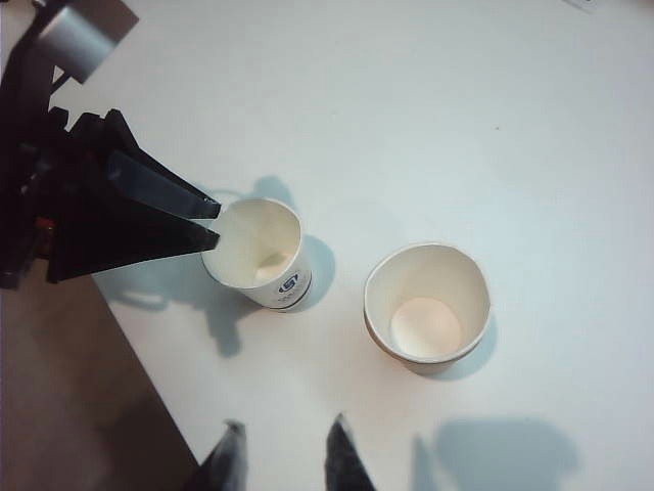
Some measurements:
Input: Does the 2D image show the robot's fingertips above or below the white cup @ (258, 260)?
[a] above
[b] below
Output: b
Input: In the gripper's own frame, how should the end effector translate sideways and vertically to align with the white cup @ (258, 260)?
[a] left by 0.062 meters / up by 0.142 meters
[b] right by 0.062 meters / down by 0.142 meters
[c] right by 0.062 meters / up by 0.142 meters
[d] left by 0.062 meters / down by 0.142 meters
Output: d
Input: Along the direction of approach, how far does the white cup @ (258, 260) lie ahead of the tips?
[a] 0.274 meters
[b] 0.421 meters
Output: a
